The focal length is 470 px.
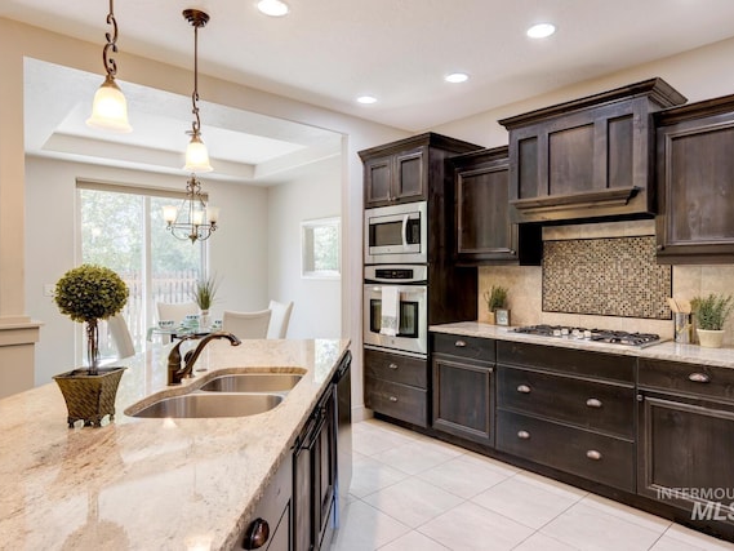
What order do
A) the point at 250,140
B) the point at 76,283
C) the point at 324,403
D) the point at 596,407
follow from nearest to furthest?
the point at 76,283, the point at 324,403, the point at 596,407, the point at 250,140

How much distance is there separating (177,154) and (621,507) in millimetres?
5790

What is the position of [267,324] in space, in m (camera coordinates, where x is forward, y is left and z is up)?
(4.55, 0.96, -0.48)

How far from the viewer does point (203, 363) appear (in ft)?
7.40

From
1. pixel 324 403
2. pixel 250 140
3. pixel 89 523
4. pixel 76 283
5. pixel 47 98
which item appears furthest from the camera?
pixel 250 140

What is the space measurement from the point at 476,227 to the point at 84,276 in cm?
291

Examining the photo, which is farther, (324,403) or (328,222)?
(328,222)

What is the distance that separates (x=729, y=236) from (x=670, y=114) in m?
0.76

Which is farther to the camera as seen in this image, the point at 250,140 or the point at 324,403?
the point at 250,140

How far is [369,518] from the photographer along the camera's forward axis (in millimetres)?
2572

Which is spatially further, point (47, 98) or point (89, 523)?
point (47, 98)

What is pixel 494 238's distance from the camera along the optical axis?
3.58 metres

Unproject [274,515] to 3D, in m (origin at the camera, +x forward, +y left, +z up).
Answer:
(1.22, 0.24, -0.62)

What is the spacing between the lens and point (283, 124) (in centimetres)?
381

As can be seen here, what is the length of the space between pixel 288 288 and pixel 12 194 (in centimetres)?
435

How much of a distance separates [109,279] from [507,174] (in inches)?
114

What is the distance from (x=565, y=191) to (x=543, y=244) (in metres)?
0.72

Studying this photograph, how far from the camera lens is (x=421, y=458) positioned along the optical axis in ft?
11.1

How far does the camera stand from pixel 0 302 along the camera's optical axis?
2.54m

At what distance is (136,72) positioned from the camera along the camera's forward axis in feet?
9.79

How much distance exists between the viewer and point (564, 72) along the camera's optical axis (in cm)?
324

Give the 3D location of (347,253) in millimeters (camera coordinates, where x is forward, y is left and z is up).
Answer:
(4139, 170, 194)

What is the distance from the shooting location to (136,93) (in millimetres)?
3113
